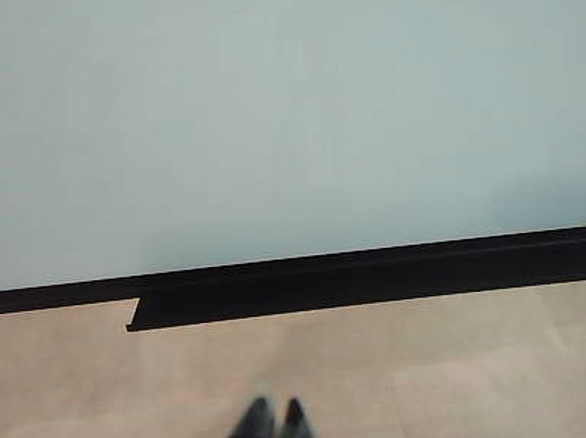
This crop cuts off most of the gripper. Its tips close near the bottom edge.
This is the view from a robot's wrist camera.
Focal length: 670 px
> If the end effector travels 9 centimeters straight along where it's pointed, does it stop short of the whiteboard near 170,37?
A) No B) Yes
B
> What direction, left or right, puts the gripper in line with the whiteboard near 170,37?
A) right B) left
B
